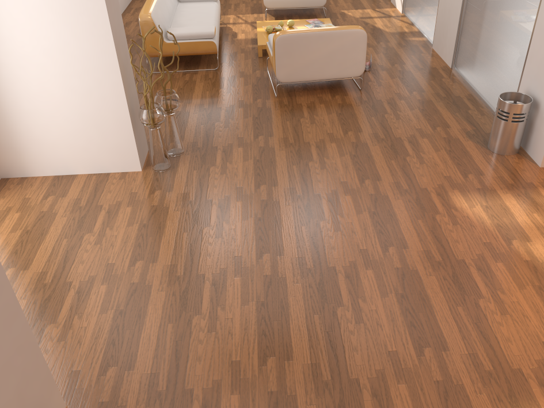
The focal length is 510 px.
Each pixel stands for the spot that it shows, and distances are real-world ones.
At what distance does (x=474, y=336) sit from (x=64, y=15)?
321 cm

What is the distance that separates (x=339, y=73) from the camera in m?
5.11

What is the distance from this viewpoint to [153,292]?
3.01 m

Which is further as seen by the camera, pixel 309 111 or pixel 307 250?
pixel 309 111

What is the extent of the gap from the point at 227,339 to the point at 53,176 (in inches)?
89.5

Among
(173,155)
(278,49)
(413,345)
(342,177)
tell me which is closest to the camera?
(413,345)

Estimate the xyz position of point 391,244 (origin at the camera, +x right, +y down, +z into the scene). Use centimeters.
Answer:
(77, 26, 329)

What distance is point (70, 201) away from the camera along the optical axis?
12.6 feet

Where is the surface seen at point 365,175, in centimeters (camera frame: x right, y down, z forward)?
(73, -22, 397)

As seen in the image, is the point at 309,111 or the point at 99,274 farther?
the point at 309,111

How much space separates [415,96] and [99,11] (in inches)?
123

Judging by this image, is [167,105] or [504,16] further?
[504,16]

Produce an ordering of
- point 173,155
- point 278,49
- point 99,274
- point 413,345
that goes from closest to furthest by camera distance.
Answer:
point 413,345, point 99,274, point 173,155, point 278,49

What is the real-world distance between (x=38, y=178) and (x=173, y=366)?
2.29 m

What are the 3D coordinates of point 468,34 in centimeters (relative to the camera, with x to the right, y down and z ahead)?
(203, -175, 522)

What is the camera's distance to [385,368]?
8.29 ft

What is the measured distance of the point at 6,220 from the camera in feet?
12.0

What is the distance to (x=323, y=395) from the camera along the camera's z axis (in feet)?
7.93

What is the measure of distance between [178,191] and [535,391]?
2.64m

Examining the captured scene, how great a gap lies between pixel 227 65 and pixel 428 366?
445 cm

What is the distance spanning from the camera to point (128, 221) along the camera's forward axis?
359cm

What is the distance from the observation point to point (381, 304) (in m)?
2.87

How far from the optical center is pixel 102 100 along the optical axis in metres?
3.77
